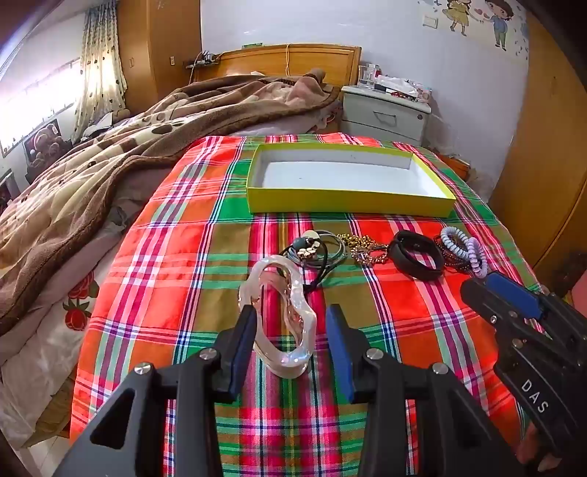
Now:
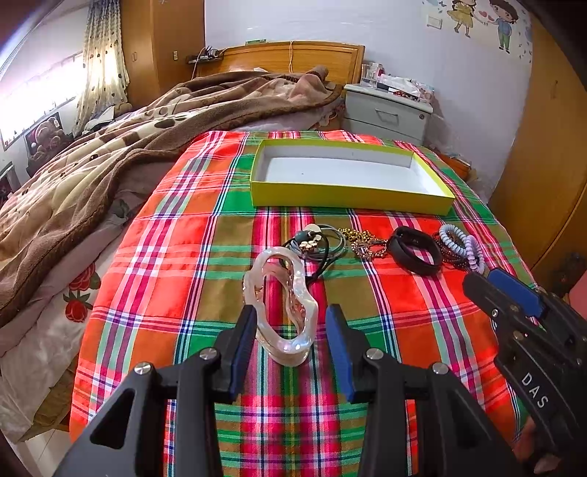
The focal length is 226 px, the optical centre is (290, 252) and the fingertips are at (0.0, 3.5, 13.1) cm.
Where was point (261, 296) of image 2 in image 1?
[258, 306]
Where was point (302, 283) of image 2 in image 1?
[300, 293]
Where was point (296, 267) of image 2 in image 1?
[294, 276]
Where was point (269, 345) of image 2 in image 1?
[267, 358]
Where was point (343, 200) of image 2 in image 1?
[342, 205]
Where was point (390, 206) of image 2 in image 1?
[390, 209]
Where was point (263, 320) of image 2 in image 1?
[260, 332]
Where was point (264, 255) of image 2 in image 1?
[261, 264]
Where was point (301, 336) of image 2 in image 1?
[299, 349]
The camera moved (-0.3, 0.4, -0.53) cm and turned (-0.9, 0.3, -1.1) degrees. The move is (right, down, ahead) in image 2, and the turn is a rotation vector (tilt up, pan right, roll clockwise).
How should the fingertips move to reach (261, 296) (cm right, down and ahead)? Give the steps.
In image 1: (258, 306)
Lens distortion: small
With the camera's turn undone = (258, 306) rotated by (0.9, -0.3, 1.1) degrees = (256, 302)
Shift in y = 302 - 296 = 6 px, too small to triangulate
Estimated depth ≈ 16.8 cm
Right of the camera = (x - centre x) × depth / focal length = (261 - 290) × 16.8 / 226 = -2.2 cm
Down from the camera = (y - centre y) × depth / focal length = (296 - 252) × 16.8 / 226 = 3.3 cm
From the fingertips = (right, down, depth) - fingertips = (-2.2, 3.3, 16.8) - (0.0, 3.5, 13.1) = (-2.2, -0.2, 3.7) cm
Would closing now pinch that exact spot? no
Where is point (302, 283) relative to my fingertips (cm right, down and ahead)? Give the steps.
In image 1: (300, 293)
Lens distortion: small
With the camera's turn undone = (300, 293) rotated by (0.9, -0.3, 1.1) degrees = (298, 290)
Shift in y = 290 - 283 = 7 px, too small to triangulate
Estimated depth ≈ 16.0 cm
Right of the camera = (x - centre x) × depth / focal length = (302 - 290) × 16.0 / 226 = 0.8 cm
Down from the camera = (y - centre y) × depth / focal length = (283 - 252) × 16.0 / 226 = 2.2 cm
From the fingertips = (right, down, depth) - fingertips = (0.8, 2.2, 16.0) - (0.0, 3.5, 13.1) = (0.8, -1.3, 2.9) cm
Would closing now pinch that exact spot? no
